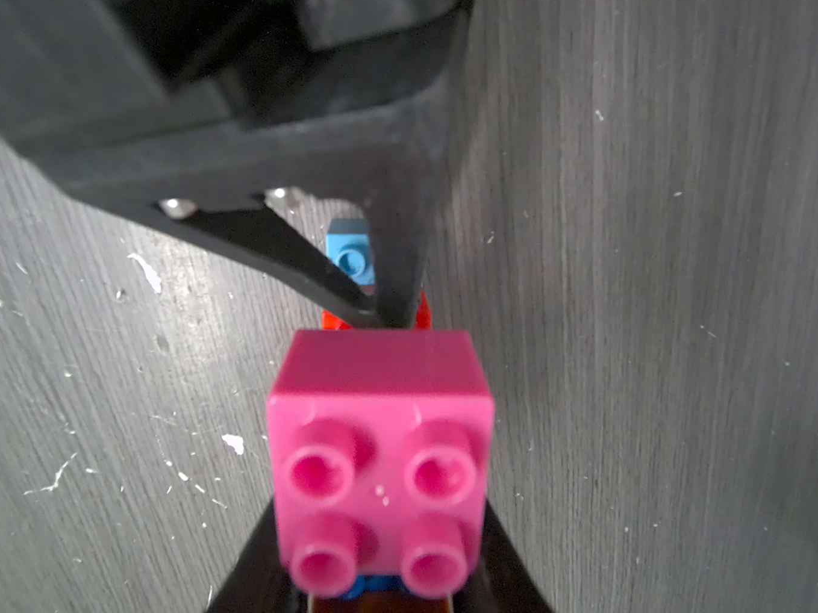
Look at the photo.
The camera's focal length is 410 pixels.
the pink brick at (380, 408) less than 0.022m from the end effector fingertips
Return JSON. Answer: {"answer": false}
